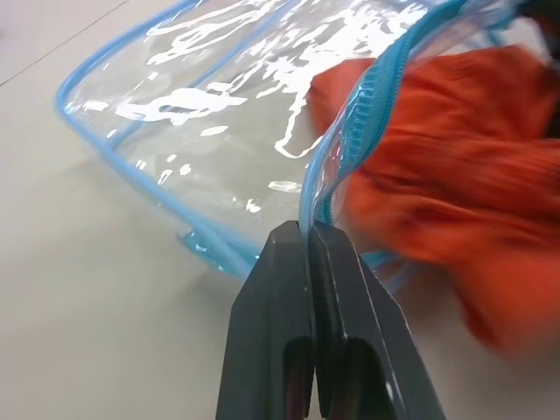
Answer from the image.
Of the two, the spot at pixel x=122, y=212 and the spot at pixel x=360, y=257, the one nearest the camera is the spot at pixel x=360, y=257.
Between the spot at pixel x=290, y=276 and the spot at pixel x=437, y=114, the one that comes first in depth is the spot at pixel x=290, y=276.
The picture puts the spot at pixel x=322, y=220 at a depth of 9.2 cm.
Taking depth into account, the spot at pixel x=251, y=279 and the spot at pixel x=290, y=276 are 0.8 cm apart.
